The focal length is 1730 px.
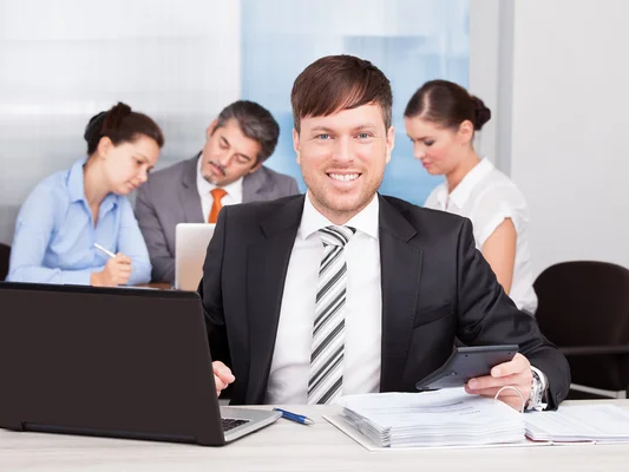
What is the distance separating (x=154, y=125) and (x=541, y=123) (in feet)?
6.88

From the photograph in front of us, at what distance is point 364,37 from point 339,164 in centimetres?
522

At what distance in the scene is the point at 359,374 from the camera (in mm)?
4007

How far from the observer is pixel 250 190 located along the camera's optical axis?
27.8ft

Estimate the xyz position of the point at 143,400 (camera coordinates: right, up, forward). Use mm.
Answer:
(-303, -292, 3060)

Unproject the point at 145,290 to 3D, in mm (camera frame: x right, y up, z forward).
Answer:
(-287, -93, 2939)

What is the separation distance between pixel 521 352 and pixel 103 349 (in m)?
1.27

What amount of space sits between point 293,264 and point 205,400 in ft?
3.84

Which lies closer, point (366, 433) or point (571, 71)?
point (366, 433)

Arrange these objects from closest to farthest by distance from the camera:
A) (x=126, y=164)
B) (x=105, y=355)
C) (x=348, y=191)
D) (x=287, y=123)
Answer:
1. (x=105, y=355)
2. (x=348, y=191)
3. (x=126, y=164)
4. (x=287, y=123)

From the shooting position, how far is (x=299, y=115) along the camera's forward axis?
4.10 meters

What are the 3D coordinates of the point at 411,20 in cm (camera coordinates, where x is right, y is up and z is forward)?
(52, 115, 920)

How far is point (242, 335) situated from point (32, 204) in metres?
3.60

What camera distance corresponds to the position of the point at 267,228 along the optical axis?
4.19 metres

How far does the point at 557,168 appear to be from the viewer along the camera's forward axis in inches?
350

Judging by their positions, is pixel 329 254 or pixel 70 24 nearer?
pixel 329 254

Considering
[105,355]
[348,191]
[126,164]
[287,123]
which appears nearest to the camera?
[105,355]

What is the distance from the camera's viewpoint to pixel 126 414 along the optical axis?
10.2 feet

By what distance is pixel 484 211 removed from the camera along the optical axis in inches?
270

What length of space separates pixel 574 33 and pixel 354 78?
4.97m

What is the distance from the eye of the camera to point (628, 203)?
8935mm

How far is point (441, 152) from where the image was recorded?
7289 mm

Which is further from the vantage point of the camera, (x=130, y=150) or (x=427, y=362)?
(x=130, y=150)
